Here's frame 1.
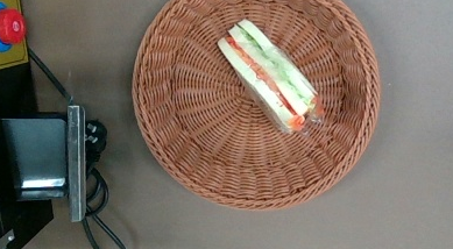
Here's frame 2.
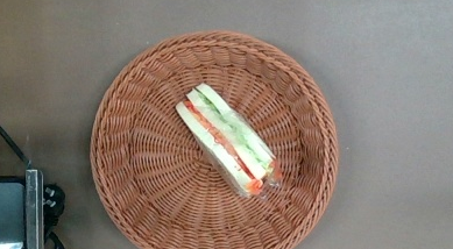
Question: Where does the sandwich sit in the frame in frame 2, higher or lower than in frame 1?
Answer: lower

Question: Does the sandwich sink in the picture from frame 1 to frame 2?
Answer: yes

